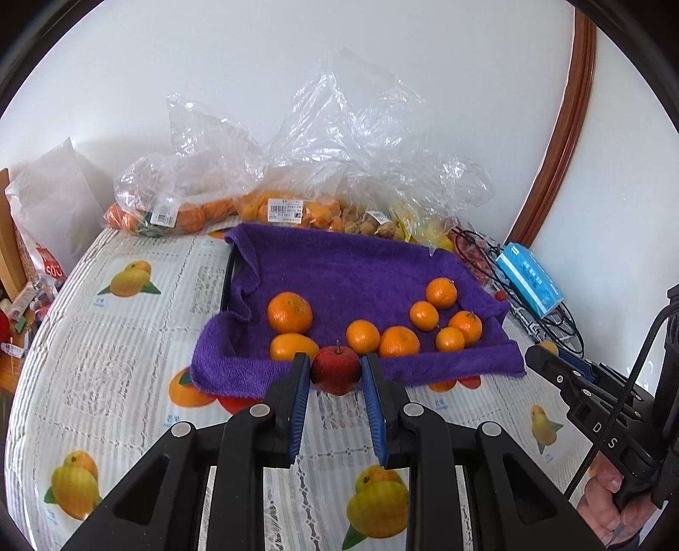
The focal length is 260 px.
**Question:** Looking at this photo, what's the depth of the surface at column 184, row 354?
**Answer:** About 203 millimetres.

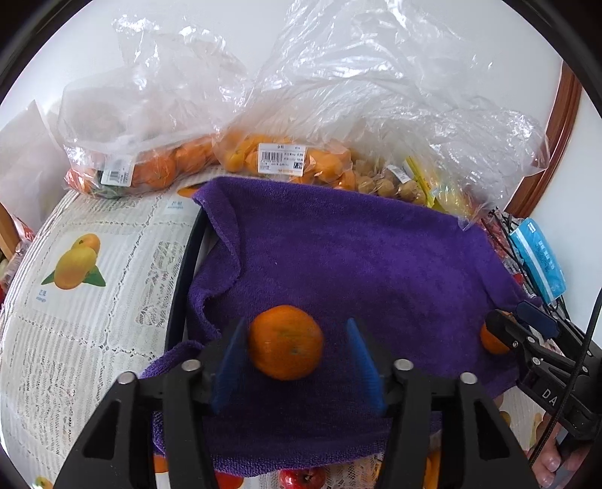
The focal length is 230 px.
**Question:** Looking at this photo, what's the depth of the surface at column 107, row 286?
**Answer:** About 138 millimetres.

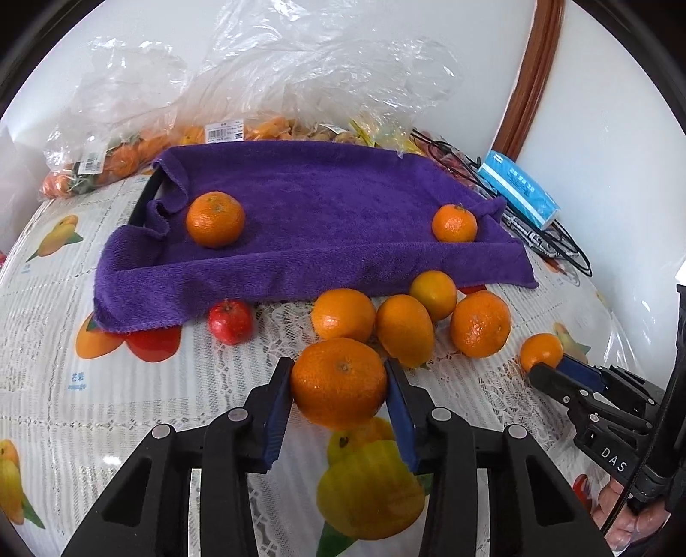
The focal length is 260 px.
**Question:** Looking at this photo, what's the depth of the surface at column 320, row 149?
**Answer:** About 279 millimetres.

